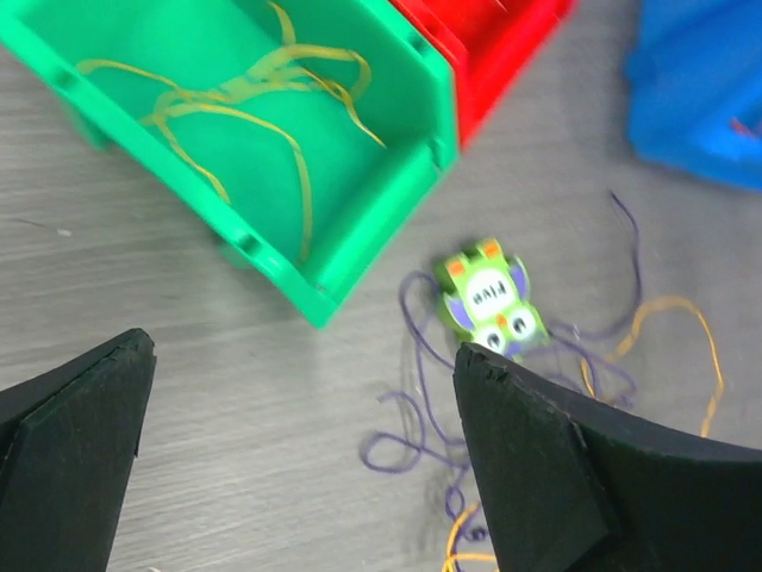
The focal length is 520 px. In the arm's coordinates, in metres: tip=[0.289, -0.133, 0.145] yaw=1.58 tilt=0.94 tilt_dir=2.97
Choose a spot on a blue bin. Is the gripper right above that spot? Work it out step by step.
Blue bin: pixel (722, 66)
Spot straight below the gripper: (248, 334)
Error right in the image ≈ 0.241 m
Error up in the image ≈ 0.141 m
Image right, in the arm's axes = (cos(yaw), sin(yaw)) = (cos(1.58), sin(1.58)) = (-0.009, 1.000)
Image up, in the arm's axes = (-sin(yaw), cos(yaw)) = (-1.000, -0.009)
Move = error right × image right + error up × image up = 0.241 × (-0.009, 1.000) + 0.141 × (-1.000, -0.009) = (-0.143, 0.240) m
Goal = tip + move = (0.289, -0.133) + (-0.143, 0.240) = (0.146, 0.107) m
Length of the move = √((-0.143)² + 0.240²) = 0.279 m
Lined up (within 0.02 m)? 0.279 ≥ 0.02, so no
